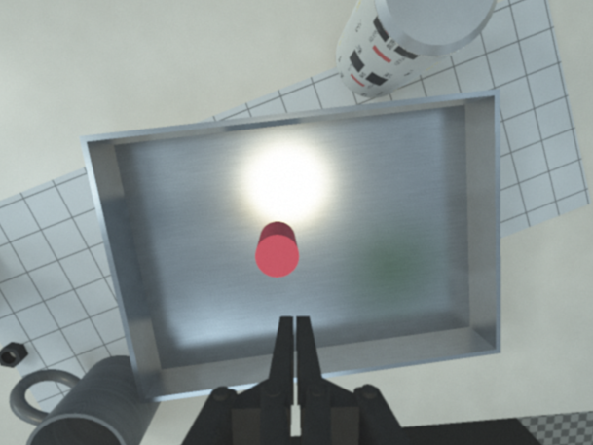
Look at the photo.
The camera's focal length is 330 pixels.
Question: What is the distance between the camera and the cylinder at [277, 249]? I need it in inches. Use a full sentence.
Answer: Looking through the camera, the cylinder at [277, 249] is about 9.7 inches away.

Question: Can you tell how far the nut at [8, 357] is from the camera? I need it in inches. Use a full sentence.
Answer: Judging by eye, the nut at [8, 357] is 12.2 inches from the camera.

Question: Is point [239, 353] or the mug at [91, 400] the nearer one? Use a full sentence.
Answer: Of point [239, 353] and the mug at [91, 400], the lower depth value goes to the mug at [91, 400].

